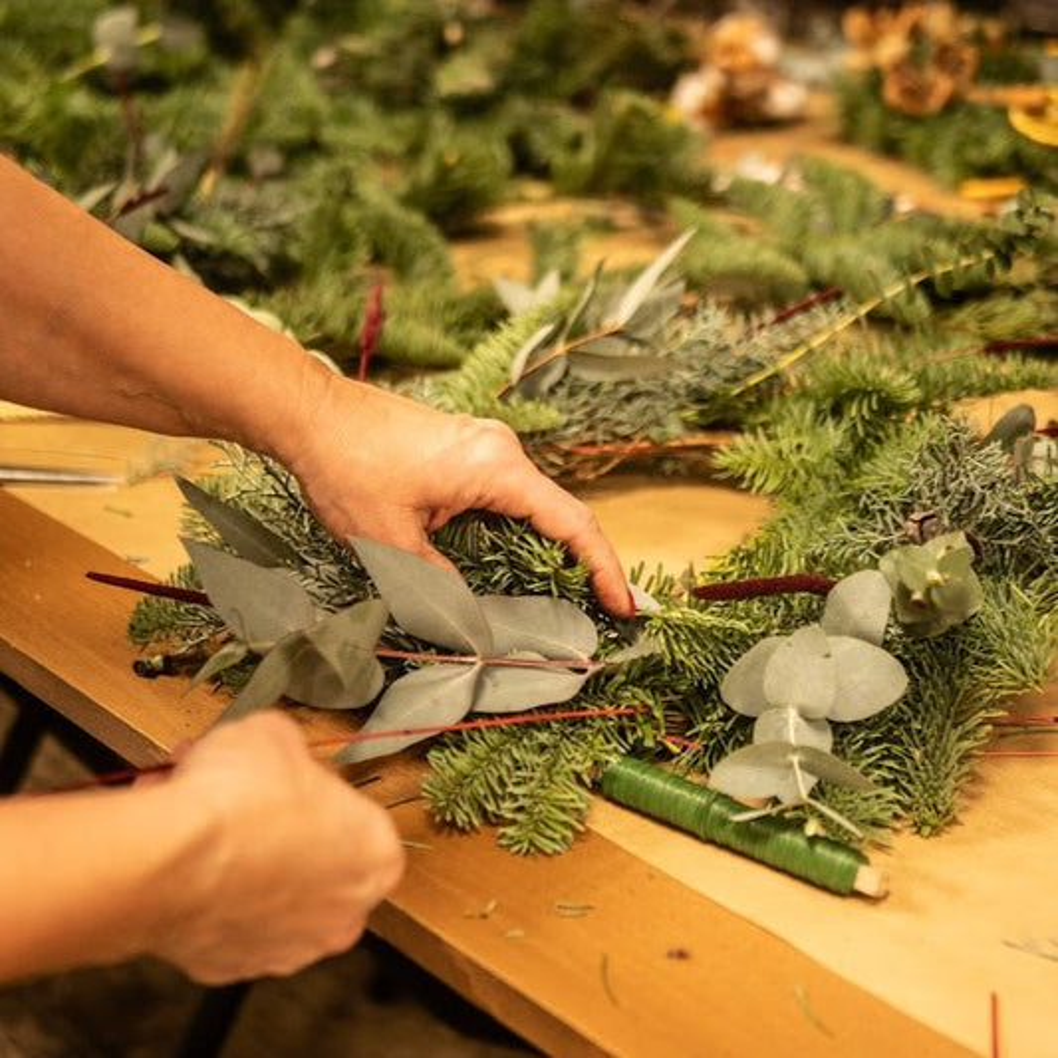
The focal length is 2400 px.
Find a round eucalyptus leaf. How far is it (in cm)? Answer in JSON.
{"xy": [538, 626], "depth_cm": 118.2}
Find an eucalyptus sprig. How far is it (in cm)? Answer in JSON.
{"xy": [352, 638], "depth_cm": 112.0}
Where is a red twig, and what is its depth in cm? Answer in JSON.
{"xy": [763, 586], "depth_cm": 117.4}
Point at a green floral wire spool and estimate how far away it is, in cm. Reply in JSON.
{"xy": [737, 830], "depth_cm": 111.7}
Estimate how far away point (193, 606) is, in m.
1.236
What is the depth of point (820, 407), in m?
1.428
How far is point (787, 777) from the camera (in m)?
1.111
